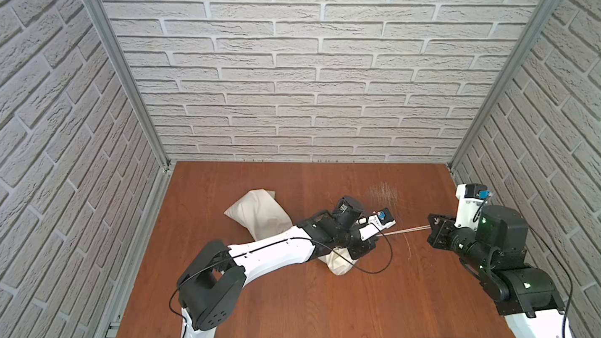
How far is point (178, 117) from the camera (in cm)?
110.4
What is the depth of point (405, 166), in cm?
123.6
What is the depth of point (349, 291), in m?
0.901
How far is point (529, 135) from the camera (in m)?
0.871
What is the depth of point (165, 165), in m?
1.246
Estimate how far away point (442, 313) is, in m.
0.863
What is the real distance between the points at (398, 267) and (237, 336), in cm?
52.1
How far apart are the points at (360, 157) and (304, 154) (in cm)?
23.1
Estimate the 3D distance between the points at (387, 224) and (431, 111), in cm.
57.8
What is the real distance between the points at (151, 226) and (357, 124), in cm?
82.0
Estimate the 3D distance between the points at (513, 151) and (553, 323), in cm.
66.8
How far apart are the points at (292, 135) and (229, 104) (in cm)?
25.7
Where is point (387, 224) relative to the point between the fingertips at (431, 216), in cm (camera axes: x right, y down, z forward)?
-9.9, 2.1, 1.4
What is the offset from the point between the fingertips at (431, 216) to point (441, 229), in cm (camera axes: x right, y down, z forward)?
-2.7, 2.0, -10.5
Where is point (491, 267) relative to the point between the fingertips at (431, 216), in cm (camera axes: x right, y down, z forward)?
0.4, 6.9, -21.1
